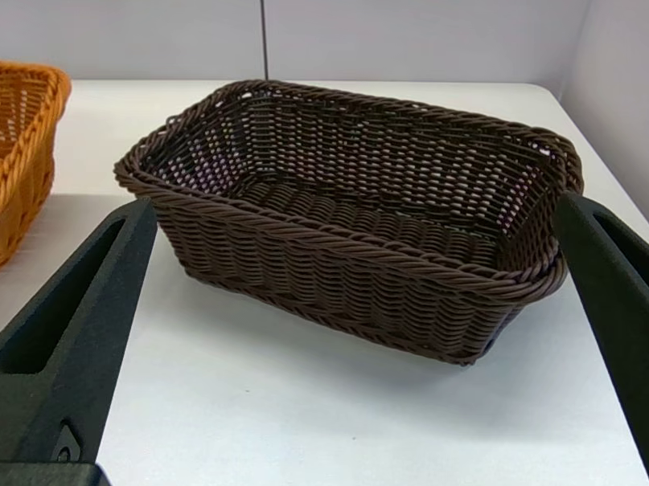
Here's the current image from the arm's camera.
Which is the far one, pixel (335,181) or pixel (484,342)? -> pixel (335,181)
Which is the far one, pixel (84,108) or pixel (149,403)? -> pixel (84,108)
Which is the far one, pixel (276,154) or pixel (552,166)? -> pixel (276,154)
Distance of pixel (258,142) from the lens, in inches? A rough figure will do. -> 18 inches
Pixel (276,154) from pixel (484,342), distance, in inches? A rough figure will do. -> 10 inches
